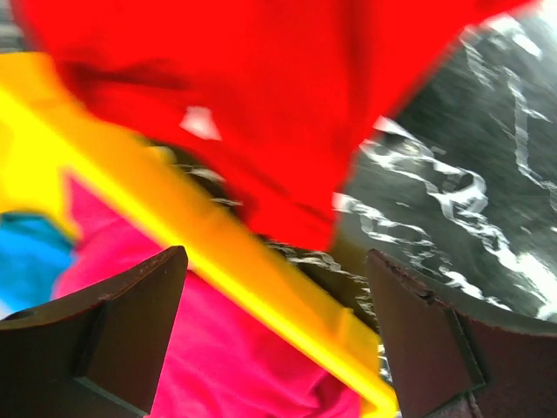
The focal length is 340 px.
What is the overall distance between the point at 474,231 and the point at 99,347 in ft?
0.680

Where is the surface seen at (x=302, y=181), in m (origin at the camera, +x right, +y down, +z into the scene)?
(0.015, -0.020, 0.220)

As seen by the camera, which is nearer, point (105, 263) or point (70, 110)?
point (70, 110)

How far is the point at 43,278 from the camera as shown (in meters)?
0.340

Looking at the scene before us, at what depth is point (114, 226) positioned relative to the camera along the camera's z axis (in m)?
0.249

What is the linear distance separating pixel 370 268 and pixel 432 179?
0.083 metres

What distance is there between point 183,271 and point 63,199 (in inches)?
9.06

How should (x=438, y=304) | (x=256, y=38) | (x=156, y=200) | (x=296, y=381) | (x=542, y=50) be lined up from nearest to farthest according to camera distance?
1. (x=438, y=304)
2. (x=542, y=50)
3. (x=256, y=38)
4. (x=156, y=200)
5. (x=296, y=381)

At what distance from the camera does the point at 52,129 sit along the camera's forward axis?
0.193 meters

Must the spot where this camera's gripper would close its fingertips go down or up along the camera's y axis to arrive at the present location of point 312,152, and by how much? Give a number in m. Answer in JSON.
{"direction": "up", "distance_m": 0.056}

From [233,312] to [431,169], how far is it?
16.5 centimetres

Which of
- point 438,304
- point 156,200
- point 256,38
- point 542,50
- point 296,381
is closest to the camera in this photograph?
point 438,304

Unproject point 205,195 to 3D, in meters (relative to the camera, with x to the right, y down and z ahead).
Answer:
(-0.055, -0.013, 0.255)

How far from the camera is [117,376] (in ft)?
0.291

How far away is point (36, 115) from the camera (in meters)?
0.192

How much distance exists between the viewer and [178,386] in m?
0.297

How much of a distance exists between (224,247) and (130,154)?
89 mm

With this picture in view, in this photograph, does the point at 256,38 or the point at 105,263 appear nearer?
the point at 256,38

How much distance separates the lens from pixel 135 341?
9.9cm

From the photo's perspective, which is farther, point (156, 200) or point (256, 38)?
point (156, 200)

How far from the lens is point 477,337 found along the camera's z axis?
6.7cm

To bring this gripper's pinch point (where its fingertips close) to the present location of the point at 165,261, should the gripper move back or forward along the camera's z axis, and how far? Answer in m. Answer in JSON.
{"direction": "back", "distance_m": 0.026}

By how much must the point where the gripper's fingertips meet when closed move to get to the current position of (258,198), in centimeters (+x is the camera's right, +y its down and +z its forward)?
(-1.3, -2.8, 8.8)

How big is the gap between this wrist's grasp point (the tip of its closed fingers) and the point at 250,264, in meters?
0.087

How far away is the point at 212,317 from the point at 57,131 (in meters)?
0.159

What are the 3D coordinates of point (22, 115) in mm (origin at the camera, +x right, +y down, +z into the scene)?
(-146, -55, 190)

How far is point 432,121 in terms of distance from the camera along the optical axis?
18.0cm
